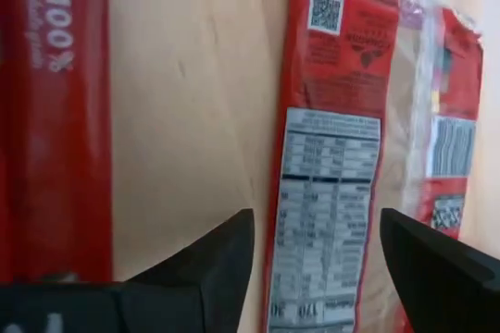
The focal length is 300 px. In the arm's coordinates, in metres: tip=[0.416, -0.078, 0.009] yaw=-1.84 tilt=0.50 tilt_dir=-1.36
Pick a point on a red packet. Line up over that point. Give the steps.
Red packet: at (343, 30)
Where the gripper would land: (311, 213)
Error right in the picture ≈ 0.012 m
Error up in the picture ≈ 0.069 m
Picture right, in the arm's axes = (cos(yaw), sin(yaw)) = (cos(-1.84), sin(-1.84)) = (-0.266, -0.964)
Picture up, in the arm's axes = (-sin(yaw), cos(yaw)) = (0.964, -0.266)
Move = error right · picture right + error up · picture up = 0.012 · (-0.266, -0.964) + 0.069 · (0.964, -0.266) = (0.063, -0.030) m
Goal = tip + move = (0.416, -0.078) + (0.063, -0.030) = (0.479, -0.108) m
Length of the move = √(0.063² + (-0.030)²) = 0.070 m
Lined up before moving (within 0.02 m)? 0.070 ≥ 0.02, so no
